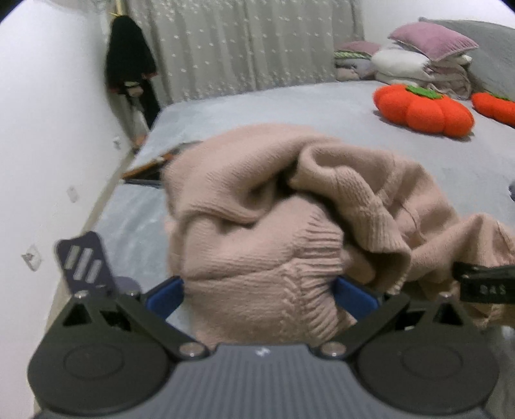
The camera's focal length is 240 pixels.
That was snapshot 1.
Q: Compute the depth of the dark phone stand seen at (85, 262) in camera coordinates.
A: Approx. 187 mm
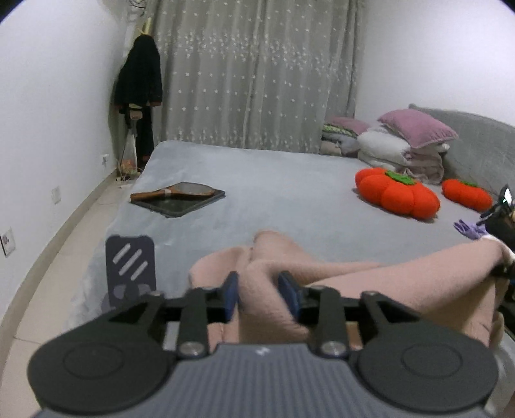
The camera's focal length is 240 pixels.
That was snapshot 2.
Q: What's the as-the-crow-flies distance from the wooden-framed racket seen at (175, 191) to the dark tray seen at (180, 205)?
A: Approx. 99 mm
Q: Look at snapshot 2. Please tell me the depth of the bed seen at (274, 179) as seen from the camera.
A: Approx. 948 mm
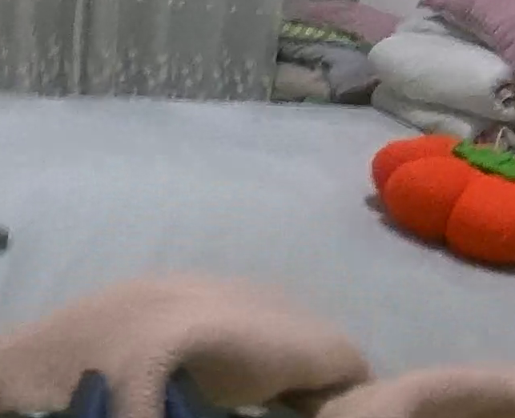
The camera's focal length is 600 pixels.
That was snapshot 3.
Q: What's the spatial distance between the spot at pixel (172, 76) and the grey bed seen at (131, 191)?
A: Approx. 1818 mm
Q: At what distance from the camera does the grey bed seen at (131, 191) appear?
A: Approx. 816 mm
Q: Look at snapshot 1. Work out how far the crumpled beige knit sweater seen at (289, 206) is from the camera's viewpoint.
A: Approx. 170 mm
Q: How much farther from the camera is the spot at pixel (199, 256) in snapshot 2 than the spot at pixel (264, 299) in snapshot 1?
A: 285 mm
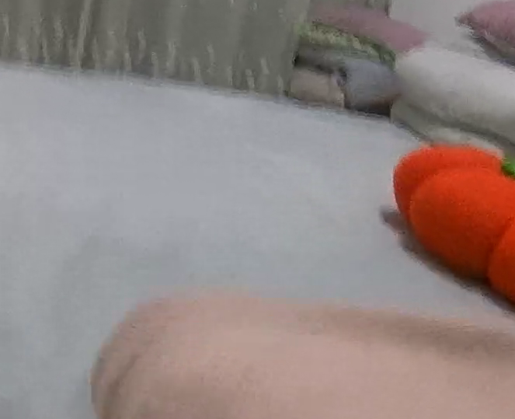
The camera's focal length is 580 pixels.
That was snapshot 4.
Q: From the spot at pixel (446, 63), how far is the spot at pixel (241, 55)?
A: Approx. 1100 mm
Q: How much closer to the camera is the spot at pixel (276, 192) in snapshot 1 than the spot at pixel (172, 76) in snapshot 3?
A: 2350 mm
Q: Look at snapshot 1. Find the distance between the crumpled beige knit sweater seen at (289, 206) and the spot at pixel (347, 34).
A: Approx. 2919 mm
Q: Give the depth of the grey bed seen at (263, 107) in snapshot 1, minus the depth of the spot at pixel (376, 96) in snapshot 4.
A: -1059 mm
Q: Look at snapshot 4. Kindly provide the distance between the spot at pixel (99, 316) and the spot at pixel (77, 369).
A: Approx. 57 mm
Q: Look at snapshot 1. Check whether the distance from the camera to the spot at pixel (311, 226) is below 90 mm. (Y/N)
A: N
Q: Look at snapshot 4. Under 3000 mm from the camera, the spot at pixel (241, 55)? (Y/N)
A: Y
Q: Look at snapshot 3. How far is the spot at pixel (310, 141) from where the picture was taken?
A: Approx. 1284 mm
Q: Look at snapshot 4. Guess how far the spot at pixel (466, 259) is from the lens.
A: Approx. 552 mm
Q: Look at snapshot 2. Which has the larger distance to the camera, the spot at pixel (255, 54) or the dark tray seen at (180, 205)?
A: The spot at pixel (255, 54)
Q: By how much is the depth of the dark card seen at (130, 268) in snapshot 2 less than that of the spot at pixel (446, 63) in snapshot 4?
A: 1291 mm
